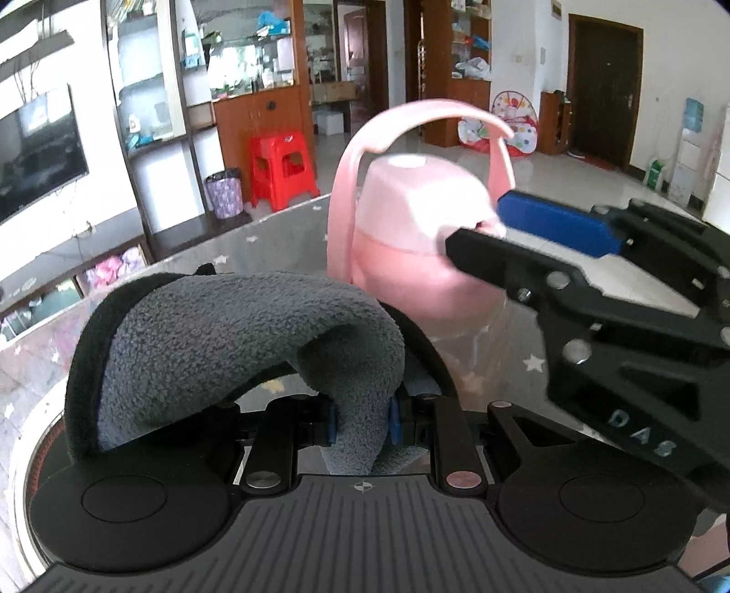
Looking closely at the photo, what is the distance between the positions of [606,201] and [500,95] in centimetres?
185.0

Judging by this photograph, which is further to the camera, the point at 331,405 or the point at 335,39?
the point at 335,39

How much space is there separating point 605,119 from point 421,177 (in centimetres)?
483.0

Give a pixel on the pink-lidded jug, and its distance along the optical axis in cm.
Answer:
(411,247), 15.0 cm

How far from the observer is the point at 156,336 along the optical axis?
0.065m

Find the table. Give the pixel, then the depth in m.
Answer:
(256, 247), 0.508 m

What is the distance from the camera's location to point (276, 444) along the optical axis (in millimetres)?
77

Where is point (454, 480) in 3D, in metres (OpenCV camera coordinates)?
(0.018, 0.037, 0.061)

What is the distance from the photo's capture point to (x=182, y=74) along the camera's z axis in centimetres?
148.2

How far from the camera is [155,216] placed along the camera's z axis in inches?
72.50

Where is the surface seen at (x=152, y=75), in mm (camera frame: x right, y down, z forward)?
(-1164, -1230, 1290)

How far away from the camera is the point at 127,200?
5.852ft

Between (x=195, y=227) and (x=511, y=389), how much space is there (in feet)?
6.829

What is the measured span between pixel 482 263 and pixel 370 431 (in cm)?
7.8

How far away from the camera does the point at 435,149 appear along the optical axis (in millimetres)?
3363

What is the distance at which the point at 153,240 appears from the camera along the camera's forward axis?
1.697 meters

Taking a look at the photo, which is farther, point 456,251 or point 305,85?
point 305,85

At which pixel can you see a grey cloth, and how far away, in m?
[237,347], 0.074 m

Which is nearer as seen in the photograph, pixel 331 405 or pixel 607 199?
pixel 331 405

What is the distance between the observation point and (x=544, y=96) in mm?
3036
